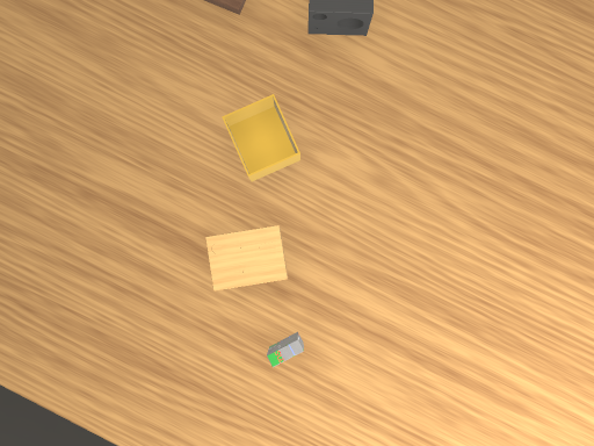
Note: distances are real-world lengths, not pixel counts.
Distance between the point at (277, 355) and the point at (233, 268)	13 centimetres
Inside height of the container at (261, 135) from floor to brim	5 centimetres
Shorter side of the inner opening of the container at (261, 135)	7 centimetres
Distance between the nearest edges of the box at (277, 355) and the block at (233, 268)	8 centimetres
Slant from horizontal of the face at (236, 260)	0°
